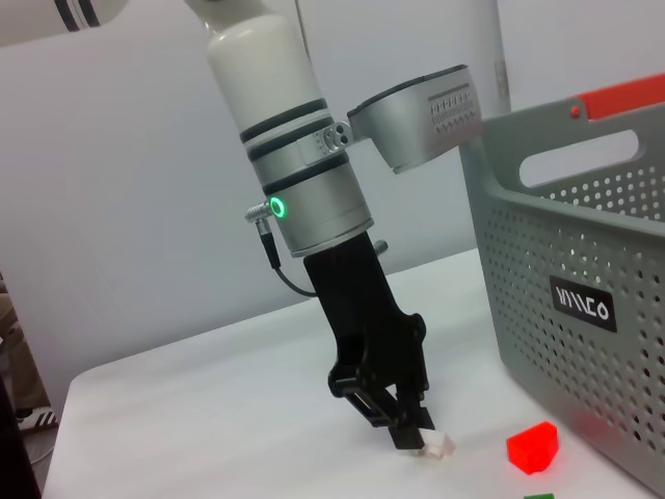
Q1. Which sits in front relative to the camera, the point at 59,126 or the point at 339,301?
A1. The point at 339,301.

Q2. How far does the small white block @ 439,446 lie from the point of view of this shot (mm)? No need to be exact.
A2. 421 mm.

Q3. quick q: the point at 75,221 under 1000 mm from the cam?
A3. Yep.

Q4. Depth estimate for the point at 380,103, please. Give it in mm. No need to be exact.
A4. 364 mm.

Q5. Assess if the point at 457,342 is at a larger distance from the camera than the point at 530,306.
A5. Yep.

